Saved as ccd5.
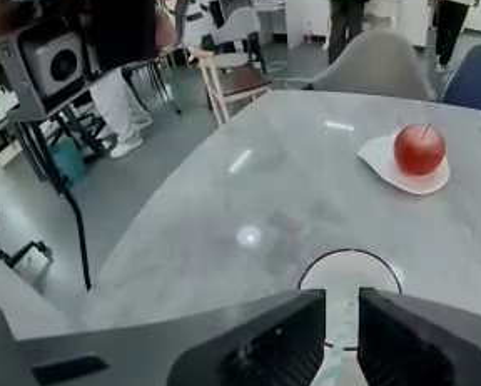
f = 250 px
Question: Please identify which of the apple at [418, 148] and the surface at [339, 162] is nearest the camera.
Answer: apple at [418, 148]

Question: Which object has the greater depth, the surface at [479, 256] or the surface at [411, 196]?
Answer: surface at [411, 196]

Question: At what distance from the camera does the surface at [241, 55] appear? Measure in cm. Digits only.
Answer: 189.0

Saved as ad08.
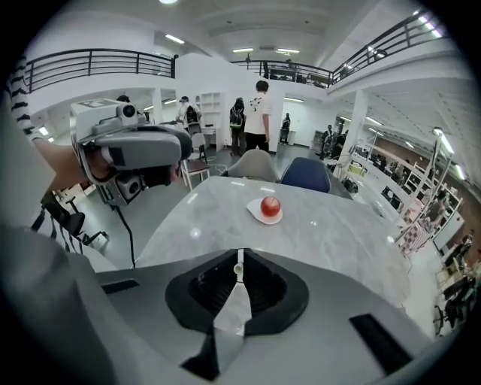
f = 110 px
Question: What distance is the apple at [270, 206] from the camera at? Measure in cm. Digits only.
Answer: 42.1

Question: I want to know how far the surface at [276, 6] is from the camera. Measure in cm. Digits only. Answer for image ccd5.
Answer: 275.4

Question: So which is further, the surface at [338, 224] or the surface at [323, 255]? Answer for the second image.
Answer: surface at [338, 224]

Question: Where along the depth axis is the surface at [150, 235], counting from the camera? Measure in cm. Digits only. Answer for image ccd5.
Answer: 39.6

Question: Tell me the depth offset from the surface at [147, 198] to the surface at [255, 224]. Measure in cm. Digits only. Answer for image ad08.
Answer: -126.2

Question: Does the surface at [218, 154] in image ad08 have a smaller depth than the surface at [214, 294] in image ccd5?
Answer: no

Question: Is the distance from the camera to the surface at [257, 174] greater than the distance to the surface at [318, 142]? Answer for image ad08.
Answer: no

